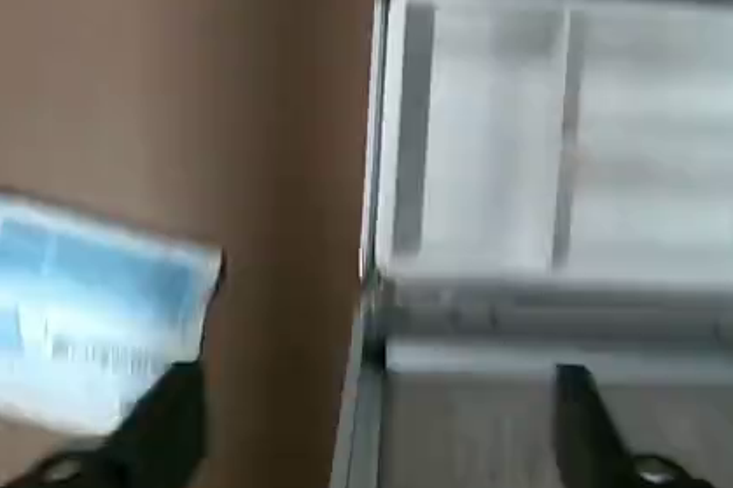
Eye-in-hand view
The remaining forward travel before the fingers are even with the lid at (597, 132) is 20 cm.
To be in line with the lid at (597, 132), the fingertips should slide 10 cm to the right.
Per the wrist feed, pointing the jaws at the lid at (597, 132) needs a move up.
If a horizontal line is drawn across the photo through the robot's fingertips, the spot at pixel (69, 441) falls below it.
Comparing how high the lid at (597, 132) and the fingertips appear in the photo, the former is higher.
